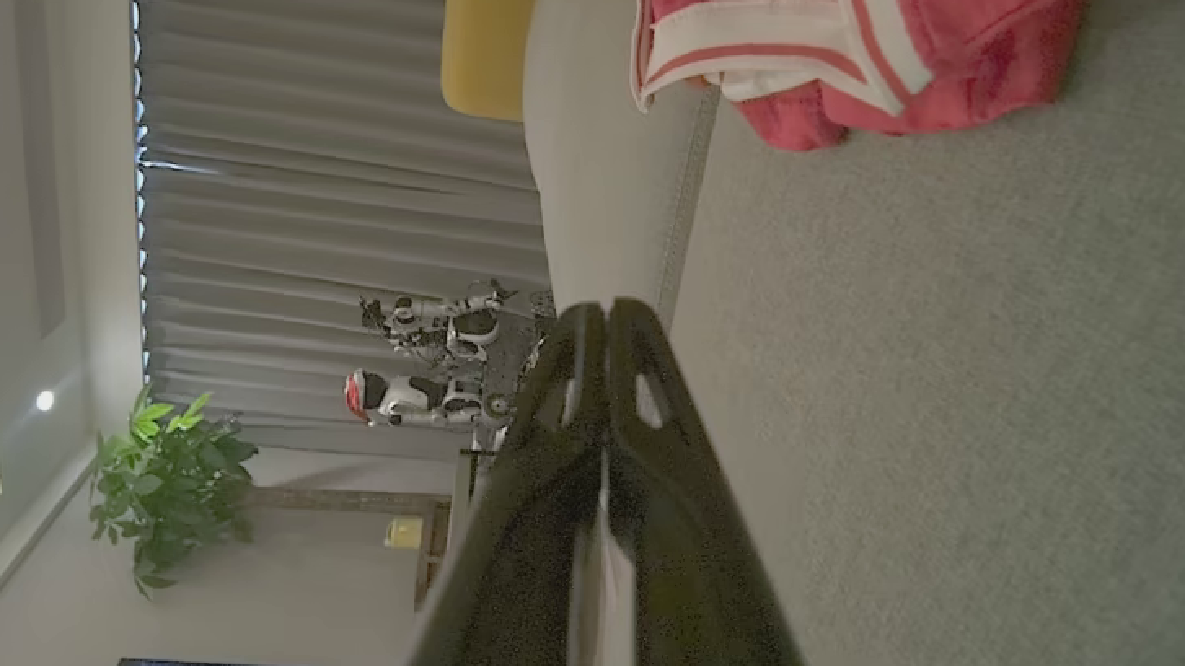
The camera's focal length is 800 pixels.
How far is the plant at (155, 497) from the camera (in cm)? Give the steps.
Actual size ≈ 71.8 cm
Opposite edges: (108, 538), (233, 432)
Size in pixels = √((233 - 108)² + (538 - 432)²) = 164 px
Distance from the camera = focal length · actual size / size in pixels = 800 · 71.8 / 164 = 350.2 cm
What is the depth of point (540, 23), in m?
2.361
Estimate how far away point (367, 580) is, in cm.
340.5
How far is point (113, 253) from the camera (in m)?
3.939
